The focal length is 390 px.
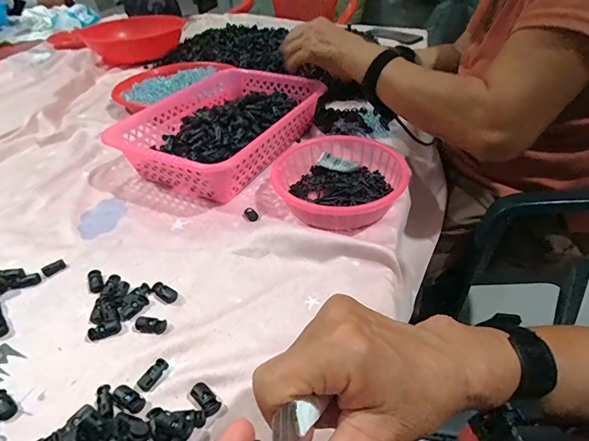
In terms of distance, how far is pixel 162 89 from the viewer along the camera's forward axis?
781 mm

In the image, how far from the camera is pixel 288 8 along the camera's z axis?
1.339 m

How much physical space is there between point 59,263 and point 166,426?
0.818 feet

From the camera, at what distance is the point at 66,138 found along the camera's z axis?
26.71 inches

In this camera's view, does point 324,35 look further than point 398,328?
Yes

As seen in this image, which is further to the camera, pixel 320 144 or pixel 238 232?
pixel 320 144

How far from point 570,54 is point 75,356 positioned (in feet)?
1.949

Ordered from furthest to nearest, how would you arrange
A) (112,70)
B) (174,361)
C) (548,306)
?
(112,70), (548,306), (174,361)

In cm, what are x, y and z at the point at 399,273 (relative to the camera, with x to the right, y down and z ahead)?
(11.5, 5.8, 41.9)

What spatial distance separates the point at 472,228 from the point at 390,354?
17.20 inches

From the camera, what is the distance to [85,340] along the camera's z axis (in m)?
0.381

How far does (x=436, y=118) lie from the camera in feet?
1.634

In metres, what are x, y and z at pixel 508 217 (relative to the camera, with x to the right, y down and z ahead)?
(0.305, -0.004, 0.536)

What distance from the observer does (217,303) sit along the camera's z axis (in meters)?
0.405

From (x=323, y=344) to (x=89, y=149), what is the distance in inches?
23.63

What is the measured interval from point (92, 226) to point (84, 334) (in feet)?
0.551

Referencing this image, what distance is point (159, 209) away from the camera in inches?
20.79

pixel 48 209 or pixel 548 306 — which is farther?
pixel 548 306

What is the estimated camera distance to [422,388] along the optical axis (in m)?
0.194

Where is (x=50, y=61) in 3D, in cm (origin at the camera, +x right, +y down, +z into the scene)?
(-58.3, -38.2, 98.2)

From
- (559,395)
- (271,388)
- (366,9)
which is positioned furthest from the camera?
(366,9)

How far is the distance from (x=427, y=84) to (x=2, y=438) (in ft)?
1.783

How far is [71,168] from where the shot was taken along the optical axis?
61.2cm
